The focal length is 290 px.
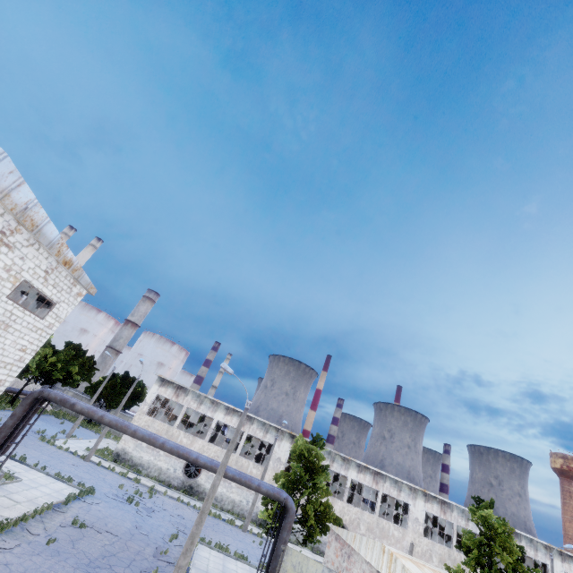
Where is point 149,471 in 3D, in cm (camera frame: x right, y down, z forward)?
(-1531, 2073, 3212)

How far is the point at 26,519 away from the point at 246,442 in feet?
165

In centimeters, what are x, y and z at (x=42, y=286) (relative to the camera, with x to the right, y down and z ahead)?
(-1226, -2, 1440)

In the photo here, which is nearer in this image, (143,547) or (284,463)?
(143,547)

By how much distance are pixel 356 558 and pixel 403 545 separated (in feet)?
98.1

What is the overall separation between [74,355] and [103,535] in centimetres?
3720

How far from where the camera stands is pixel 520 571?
18.9m

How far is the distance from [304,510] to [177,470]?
20.8 meters

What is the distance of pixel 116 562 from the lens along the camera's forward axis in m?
14.2

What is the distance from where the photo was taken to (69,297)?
1648 cm

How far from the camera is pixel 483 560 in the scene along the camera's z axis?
64.3ft

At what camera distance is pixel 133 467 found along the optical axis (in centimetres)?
3203

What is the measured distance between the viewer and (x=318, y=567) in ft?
40.0

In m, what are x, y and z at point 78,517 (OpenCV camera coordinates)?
(-12.28, 13.60, 16.91)

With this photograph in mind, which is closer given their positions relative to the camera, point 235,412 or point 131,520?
point 131,520

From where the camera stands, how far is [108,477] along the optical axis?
26281mm

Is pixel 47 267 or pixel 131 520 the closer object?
pixel 47 267

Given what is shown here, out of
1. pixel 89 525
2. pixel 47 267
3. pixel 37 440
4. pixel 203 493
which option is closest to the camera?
pixel 47 267

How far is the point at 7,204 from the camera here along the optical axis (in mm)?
10984

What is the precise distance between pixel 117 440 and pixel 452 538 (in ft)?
157

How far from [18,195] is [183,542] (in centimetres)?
2299

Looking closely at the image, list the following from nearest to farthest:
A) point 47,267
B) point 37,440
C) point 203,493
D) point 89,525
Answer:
point 47,267 → point 89,525 → point 37,440 → point 203,493

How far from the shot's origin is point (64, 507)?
56.4ft
